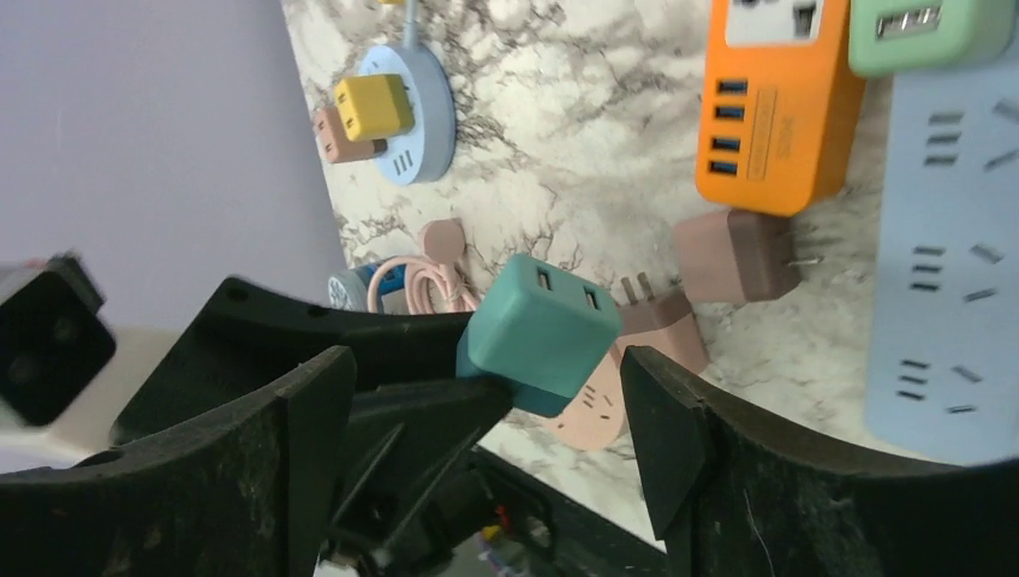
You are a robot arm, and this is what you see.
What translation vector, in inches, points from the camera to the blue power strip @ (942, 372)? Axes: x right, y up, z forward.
(5.8, -1.1, 7.0)

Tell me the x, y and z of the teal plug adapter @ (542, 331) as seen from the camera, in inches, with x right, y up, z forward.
(0.3, -0.5, 6.3)

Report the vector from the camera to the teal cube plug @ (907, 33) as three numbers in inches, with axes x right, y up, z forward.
(3.7, 2.4, 4.8)

